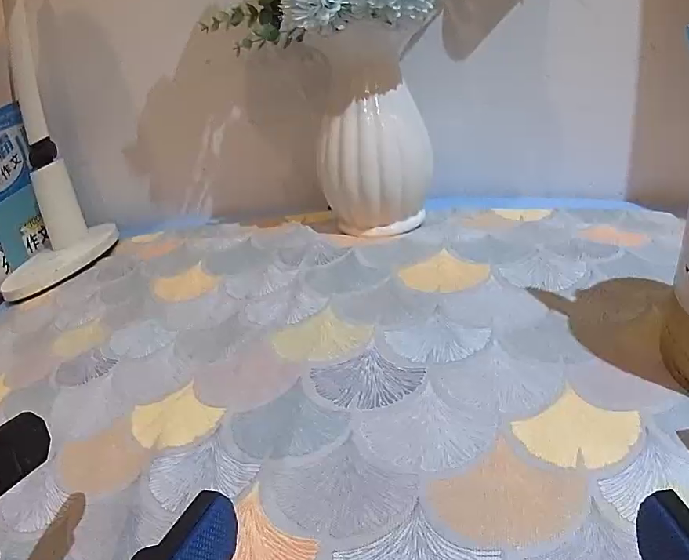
* **farther of the spot at (115, 234) and the spot at (423, 30):** The spot at (115, 234)
* **the spot at (563, 152) z-depth:** 16.0 inches
* **measured distance the spot at (91, 474) to the spot at (304, 220):** 11.4 inches
* **which farther the spot at (304, 220) or the spot at (618, 343):** The spot at (304, 220)
